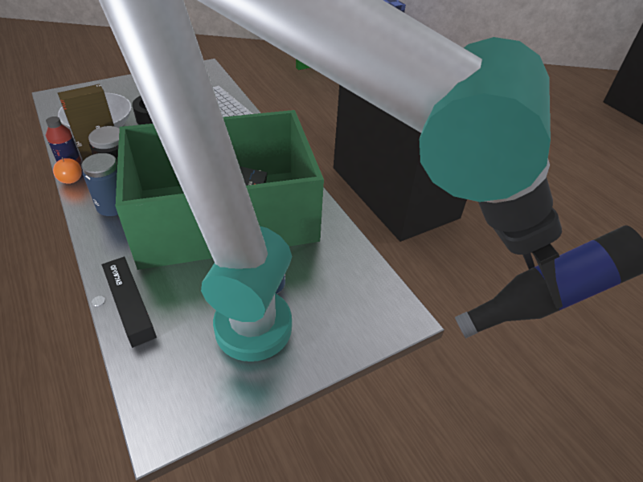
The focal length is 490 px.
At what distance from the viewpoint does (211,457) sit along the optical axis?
1536 millimetres

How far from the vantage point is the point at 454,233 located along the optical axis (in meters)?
2.308

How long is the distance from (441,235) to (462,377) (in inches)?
29.18

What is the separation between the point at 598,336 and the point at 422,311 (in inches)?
53.63

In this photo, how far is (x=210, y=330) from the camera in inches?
34.75

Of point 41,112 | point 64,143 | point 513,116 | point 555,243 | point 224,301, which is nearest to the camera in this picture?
point 513,116

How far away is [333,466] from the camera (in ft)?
5.029

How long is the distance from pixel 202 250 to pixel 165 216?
0.115 metres

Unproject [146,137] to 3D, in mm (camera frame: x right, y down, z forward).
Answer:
(-378, -223, 1051)

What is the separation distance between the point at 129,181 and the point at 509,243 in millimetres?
755

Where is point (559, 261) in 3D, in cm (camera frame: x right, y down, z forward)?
(28.9, 2.5, 58.9)

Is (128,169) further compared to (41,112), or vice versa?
(41,112)

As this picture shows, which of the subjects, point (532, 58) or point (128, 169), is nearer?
point (532, 58)

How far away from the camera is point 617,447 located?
1616mm

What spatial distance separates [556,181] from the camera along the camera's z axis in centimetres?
263.2

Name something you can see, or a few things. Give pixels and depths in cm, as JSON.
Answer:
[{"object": "box", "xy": [129, 302], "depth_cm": 87.4}, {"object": "bottle", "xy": [572, 279], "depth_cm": 57.2}, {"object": "jar", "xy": [101, 181], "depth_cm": 100.7}]

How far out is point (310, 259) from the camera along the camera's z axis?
1.017 metres

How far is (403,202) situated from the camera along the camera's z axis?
6.925 feet
